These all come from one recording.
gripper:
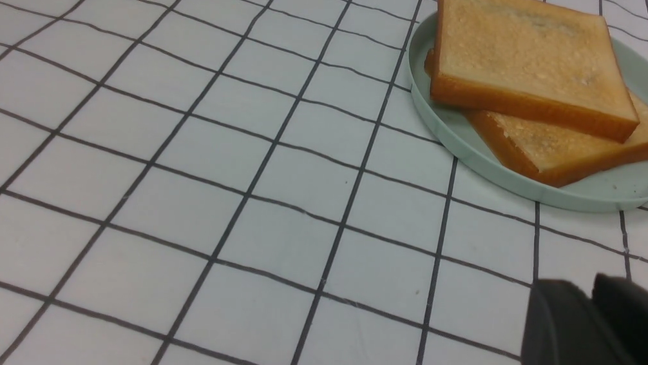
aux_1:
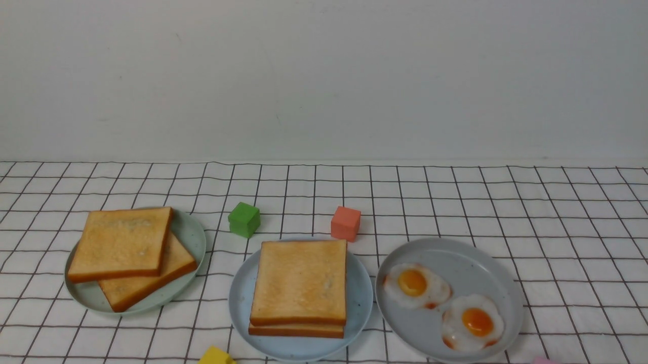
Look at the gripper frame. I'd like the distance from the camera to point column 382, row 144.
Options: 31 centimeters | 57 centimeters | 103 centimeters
31 centimeters
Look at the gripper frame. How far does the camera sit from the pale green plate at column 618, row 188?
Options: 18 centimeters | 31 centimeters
31 centimeters
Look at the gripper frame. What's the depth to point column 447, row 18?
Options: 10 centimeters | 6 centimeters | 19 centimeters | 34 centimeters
34 centimeters
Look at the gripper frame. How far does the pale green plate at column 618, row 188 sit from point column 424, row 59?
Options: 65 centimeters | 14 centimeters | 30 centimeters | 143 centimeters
14 centimeters
